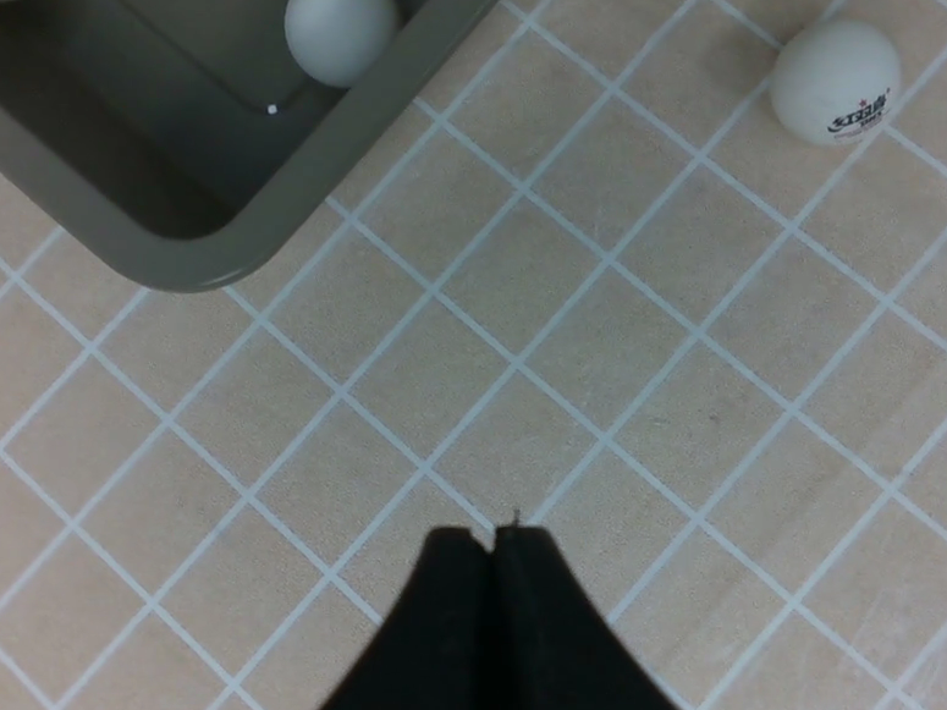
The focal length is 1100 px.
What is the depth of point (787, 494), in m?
0.360
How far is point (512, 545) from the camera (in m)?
0.110
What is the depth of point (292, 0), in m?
0.370
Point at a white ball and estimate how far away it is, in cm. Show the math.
Location: (836, 70)
Edges: (771, 82), (899, 82)
Size in the image = 899 - 771 = 128 px
True size ≈ 3.8 cm
Distance from the camera = focal length * true size / size in the image = 1100 * 3.8 / 128 = 32.7 cm
